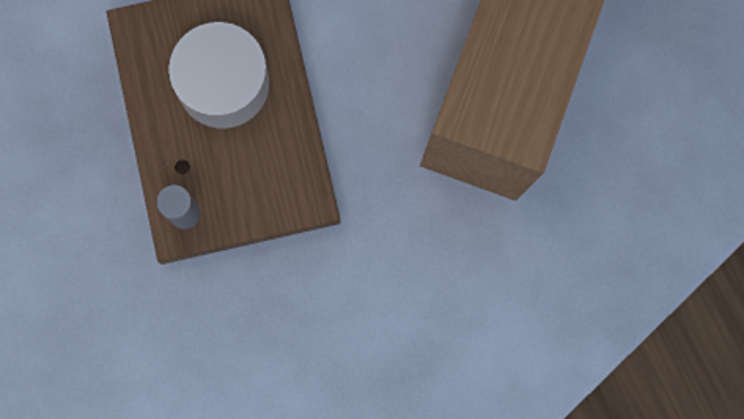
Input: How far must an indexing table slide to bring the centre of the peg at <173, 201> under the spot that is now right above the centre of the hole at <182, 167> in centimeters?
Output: 2 centimeters.
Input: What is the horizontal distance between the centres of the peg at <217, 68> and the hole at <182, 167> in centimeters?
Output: 4 centimeters.
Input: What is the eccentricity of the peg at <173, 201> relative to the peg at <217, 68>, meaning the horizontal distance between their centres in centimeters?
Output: 5 centimeters.
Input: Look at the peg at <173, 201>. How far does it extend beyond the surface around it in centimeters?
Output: 2 centimeters.
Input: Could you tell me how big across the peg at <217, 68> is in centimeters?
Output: 3 centimeters.
